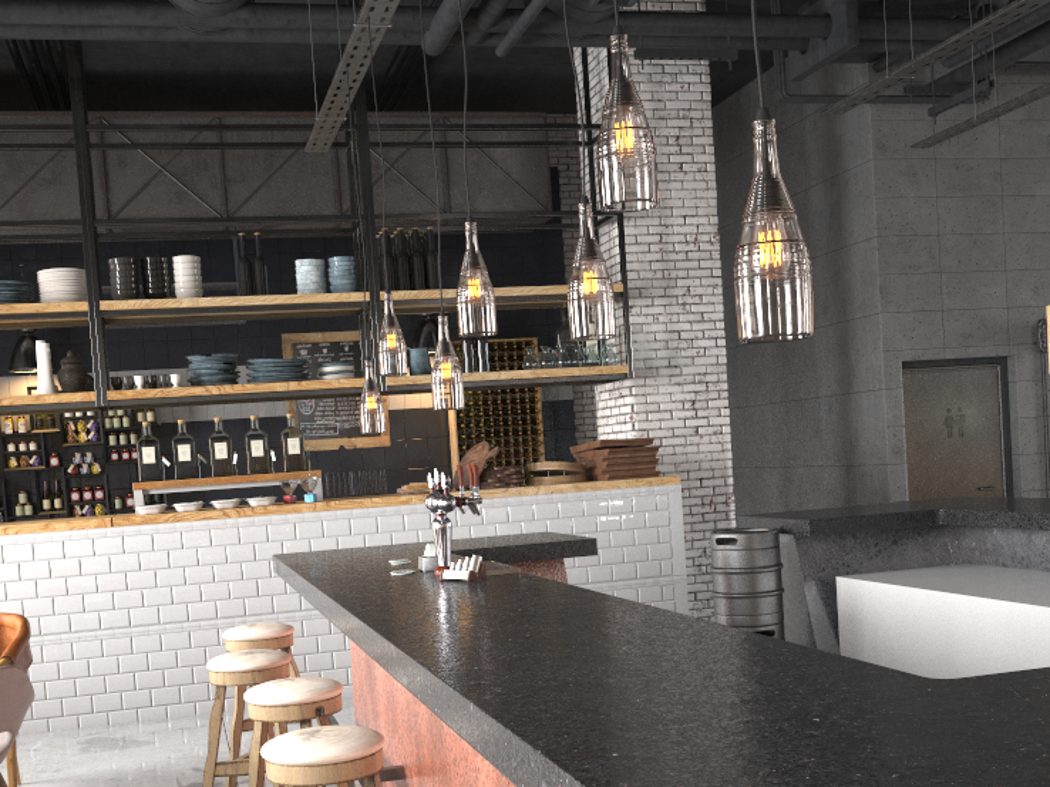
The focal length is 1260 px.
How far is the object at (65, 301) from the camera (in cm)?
864.6
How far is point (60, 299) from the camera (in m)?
8.623
